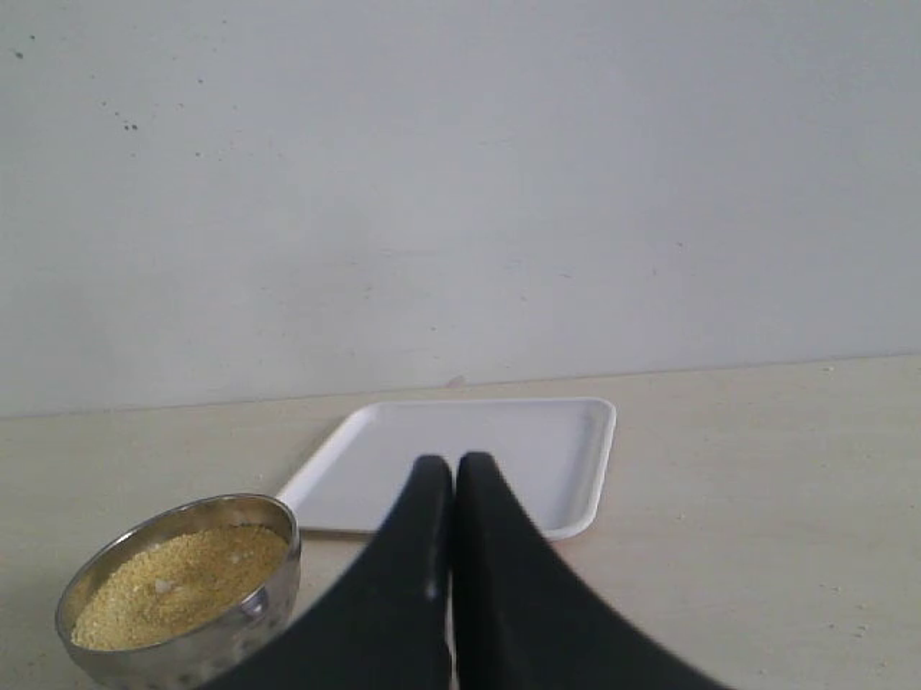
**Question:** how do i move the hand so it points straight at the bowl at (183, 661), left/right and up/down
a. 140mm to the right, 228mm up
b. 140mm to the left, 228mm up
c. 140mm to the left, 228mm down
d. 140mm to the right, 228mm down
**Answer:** c

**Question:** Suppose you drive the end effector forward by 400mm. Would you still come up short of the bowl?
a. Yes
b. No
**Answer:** b

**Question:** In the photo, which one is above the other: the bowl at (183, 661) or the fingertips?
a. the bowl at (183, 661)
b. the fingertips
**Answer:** b

